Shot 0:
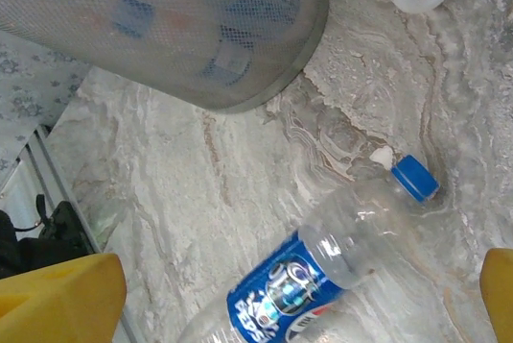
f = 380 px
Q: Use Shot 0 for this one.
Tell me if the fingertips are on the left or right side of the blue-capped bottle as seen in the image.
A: left
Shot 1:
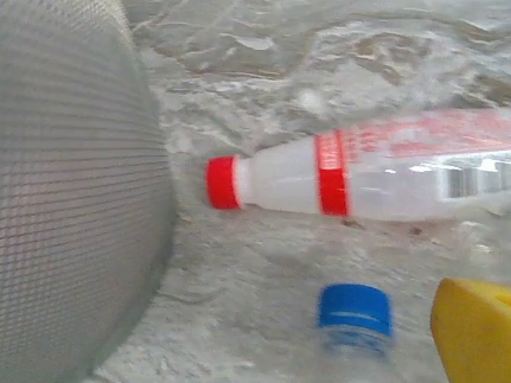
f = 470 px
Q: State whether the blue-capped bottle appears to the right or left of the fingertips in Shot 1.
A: right
